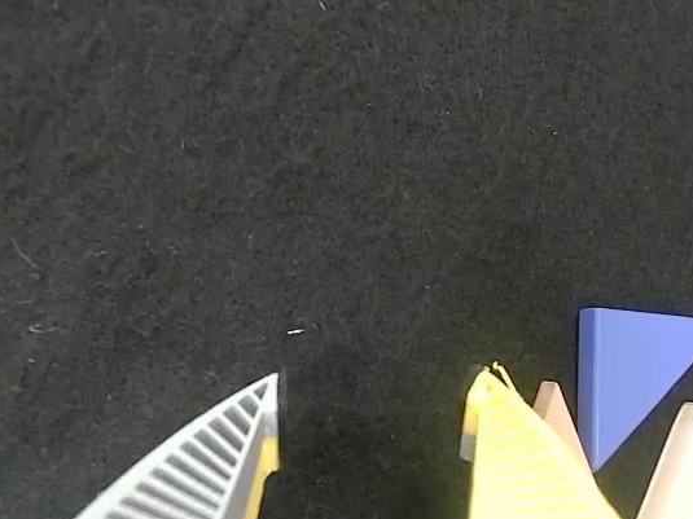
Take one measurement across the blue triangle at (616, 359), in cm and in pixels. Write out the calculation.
Physical size ≈ 3.2 cm
Edges: (578, 326), (662, 399)
Apparent size = √((662 − 578)² + (399 − 326)²) = 111 px
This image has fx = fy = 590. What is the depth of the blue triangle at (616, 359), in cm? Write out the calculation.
Depth = focal length × physical size ÷ apparent size = 590 × 3.2 ÷ 111 = 17.0 cm
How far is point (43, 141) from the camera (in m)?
0.148
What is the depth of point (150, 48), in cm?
15.6
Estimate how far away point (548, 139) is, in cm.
18.0
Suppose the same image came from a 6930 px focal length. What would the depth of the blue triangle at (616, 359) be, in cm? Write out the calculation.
Depth = focal length × physical size ÷ apparent size = 6930 × 3.2 ÷ 111 = 199.8 cm
